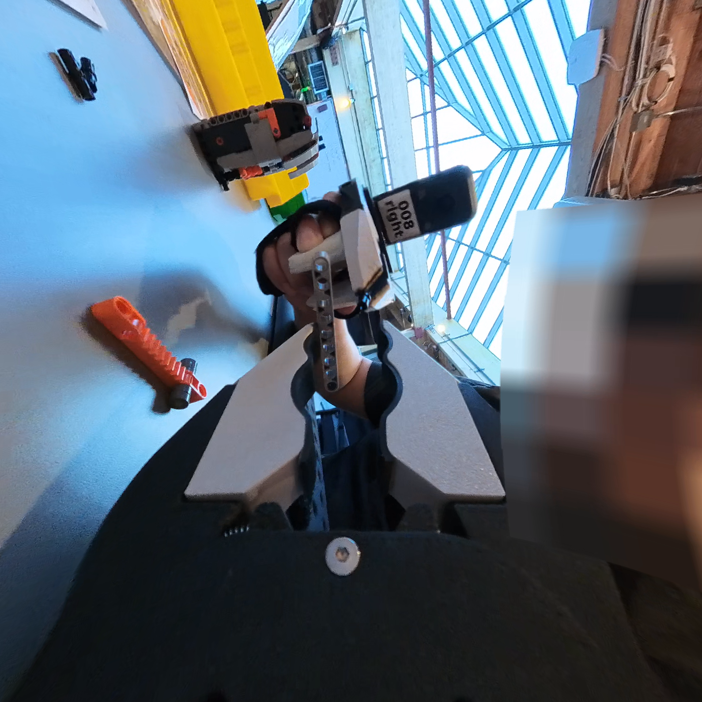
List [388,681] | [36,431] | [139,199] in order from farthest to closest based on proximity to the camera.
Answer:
1. [139,199]
2. [36,431]
3. [388,681]

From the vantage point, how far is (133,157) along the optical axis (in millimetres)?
156

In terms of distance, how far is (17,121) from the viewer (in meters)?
0.091

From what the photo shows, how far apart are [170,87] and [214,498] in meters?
0.350

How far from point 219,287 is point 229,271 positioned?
4.1cm

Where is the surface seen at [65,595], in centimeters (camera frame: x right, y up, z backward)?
(-6.3, -5.4, -6.5)

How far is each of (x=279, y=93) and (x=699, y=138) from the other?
3.055 metres

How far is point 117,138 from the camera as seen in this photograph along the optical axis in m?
0.146

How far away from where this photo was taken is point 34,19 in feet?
0.373

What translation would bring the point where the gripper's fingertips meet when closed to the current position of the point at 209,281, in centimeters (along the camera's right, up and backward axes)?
(-9.9, 3.5, -5.4)

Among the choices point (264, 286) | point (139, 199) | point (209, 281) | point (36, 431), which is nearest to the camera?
point (36, 431)

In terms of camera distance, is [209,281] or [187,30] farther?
[187,30]

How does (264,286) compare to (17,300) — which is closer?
(17,300)

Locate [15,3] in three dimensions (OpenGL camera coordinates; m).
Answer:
(-0.121, 0.126, -0.107)

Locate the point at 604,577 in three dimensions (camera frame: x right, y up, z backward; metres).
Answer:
(0.044, -0.039, -0.051)

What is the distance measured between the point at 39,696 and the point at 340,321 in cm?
36.6

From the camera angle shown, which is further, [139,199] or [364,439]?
[364,439]

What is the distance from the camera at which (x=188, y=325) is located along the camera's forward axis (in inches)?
6.19

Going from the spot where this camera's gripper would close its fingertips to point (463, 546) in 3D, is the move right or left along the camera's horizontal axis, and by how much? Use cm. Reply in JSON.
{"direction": "right", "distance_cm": 2.0}

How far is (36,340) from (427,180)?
0.842 feet

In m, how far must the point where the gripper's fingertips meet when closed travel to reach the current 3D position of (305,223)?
0.085

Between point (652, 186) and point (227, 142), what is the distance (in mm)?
3353

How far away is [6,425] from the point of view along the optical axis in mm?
64

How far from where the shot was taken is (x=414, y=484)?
0.220 feet

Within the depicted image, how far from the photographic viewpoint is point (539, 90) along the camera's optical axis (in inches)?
157.82

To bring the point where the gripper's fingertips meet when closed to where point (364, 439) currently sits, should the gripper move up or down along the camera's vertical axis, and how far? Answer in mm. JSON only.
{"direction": "down", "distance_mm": 141}

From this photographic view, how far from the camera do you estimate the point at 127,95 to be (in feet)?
0.561
